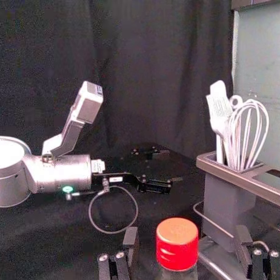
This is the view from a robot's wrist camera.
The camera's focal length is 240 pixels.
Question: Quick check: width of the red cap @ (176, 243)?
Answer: 0.029 meters

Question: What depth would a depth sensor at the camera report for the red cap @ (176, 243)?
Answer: 0.151 meters

